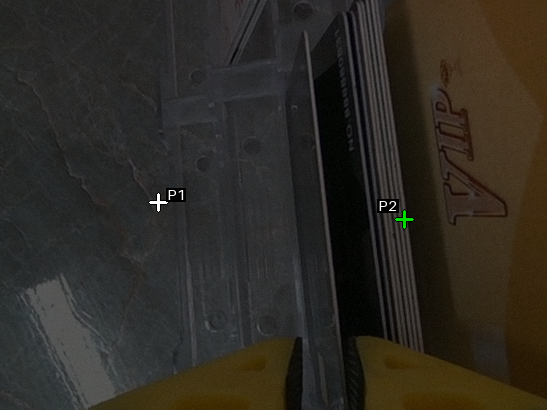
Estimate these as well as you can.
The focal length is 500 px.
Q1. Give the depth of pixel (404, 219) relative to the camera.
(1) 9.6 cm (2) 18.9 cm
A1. 1

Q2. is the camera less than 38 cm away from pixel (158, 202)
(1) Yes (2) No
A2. 1

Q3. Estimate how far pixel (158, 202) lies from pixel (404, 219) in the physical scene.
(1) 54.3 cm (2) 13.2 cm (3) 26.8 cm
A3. 2

